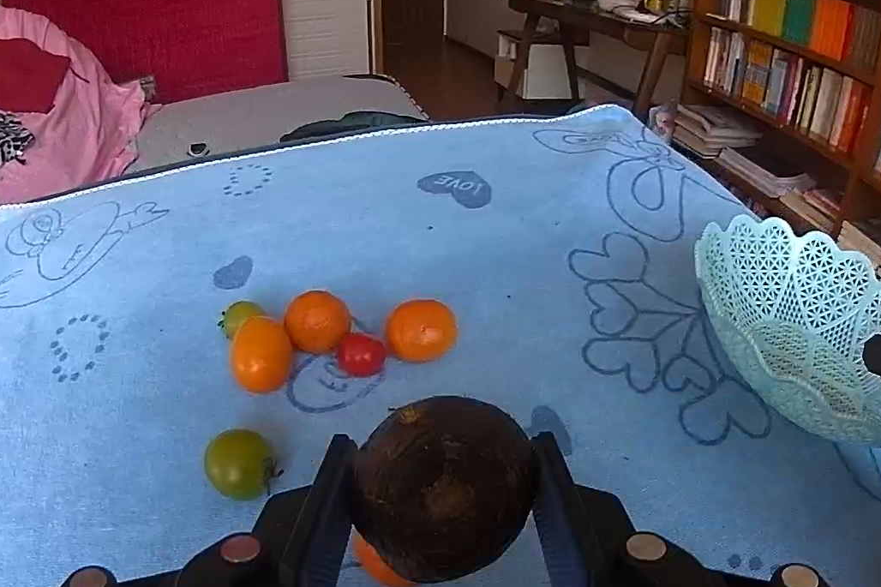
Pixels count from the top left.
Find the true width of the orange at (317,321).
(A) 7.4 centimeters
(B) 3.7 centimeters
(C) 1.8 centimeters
(B) 3.7 centimeters

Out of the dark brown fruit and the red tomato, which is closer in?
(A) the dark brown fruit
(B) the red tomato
(A) the dark brown fruit

